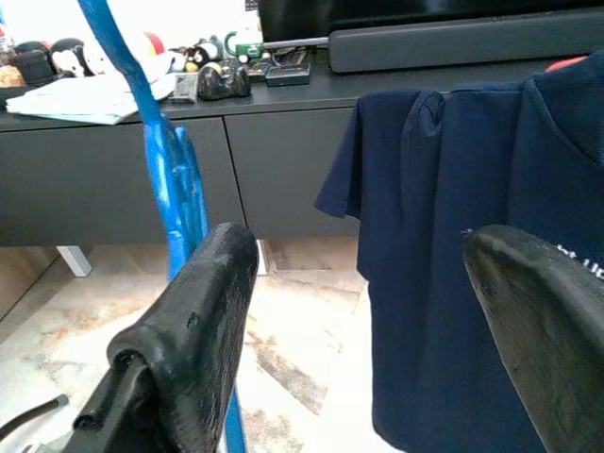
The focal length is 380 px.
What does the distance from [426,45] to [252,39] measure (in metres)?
0.456

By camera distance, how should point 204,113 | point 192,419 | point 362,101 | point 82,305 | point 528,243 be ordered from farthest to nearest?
point 82,305
point 204,113
point 362,101
point 528,243
point 192,419

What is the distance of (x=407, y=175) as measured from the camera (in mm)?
310

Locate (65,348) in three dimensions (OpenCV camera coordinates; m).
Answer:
(-0.665, 0.359, 1.068)

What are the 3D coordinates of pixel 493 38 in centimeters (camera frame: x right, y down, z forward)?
(40.4, -38.7, 80.6)

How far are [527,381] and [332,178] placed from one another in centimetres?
30.0

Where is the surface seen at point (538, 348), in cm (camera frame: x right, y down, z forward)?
(4.4, 2.4, 7.1)

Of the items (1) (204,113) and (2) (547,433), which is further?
(1) (204,113)

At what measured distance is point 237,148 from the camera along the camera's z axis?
2.696 ft

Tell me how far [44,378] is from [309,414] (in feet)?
2.288

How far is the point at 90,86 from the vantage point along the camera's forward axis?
2.963ft

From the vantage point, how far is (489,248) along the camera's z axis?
0.087 metres

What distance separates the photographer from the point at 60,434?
0.851 meters

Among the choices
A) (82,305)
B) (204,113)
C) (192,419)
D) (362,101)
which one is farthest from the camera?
(82,305)

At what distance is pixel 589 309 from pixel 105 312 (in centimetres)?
132.2

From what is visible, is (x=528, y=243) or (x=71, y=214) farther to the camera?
(x=71, y=214)

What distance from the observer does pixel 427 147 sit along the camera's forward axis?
0.936 feet

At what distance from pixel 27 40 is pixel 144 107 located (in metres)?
1.355

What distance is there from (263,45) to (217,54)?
0.159 meters

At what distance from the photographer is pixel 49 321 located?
1164 mm

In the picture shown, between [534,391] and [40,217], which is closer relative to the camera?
[534,391]

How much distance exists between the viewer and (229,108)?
2.581ft

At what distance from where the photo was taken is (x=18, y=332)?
1133 mm
